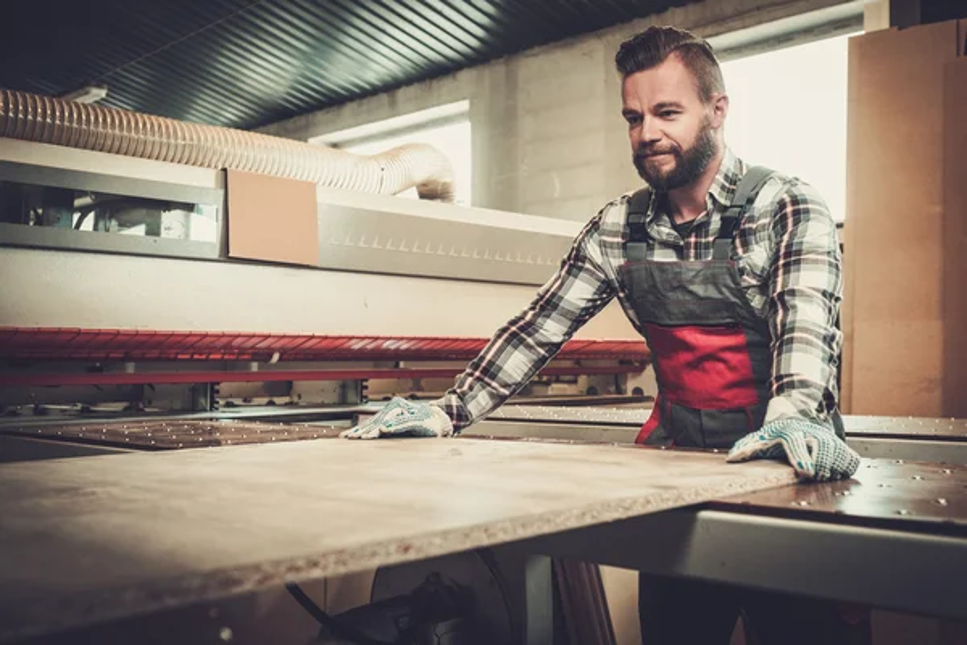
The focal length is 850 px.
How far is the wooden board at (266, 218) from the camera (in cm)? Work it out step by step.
Edge pixels: (271, 176), (271, 262)
True size ~ 27.0 cm
Size in the image = 262 - 176 = 86 px
Distance from the camera = focal length * true size / size in the image = 850 * 27.0 / 86 = 266.9 cm
